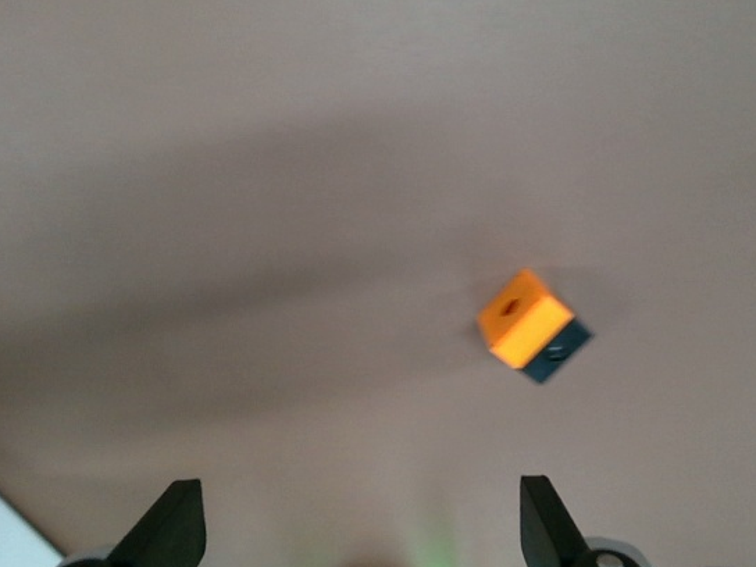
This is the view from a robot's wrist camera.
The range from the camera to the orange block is 493 mm.
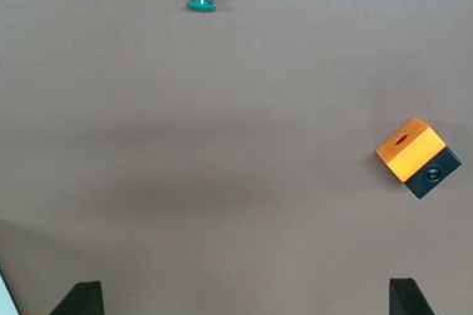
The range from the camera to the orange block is 607 mm.
